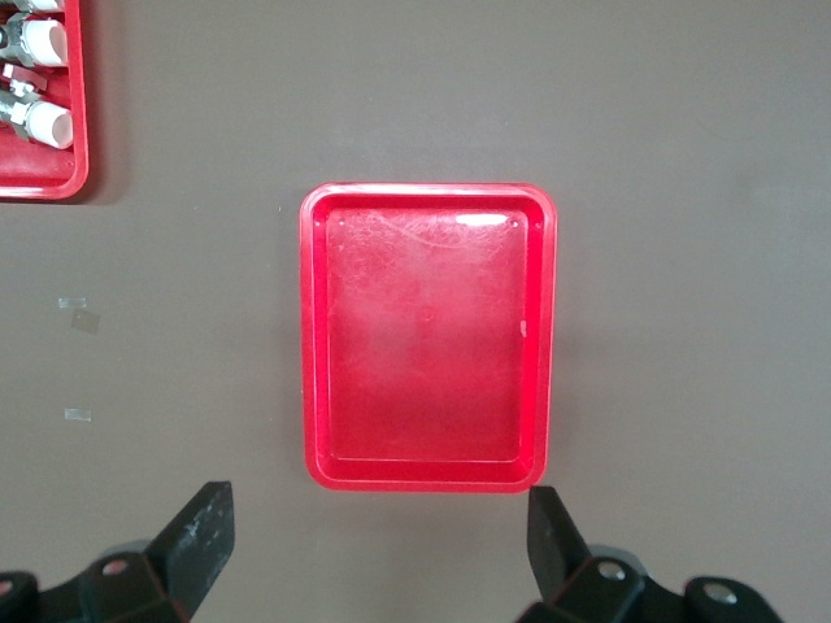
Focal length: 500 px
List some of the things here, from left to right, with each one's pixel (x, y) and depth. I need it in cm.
white and gray valve: [22, 108], 50.7 cm
red plastic tray: [27, 170], 54.4 cm
white and gray valve: [30, 42], 49.4 cm
red plastic tray: [427, 309], 55.5 cm

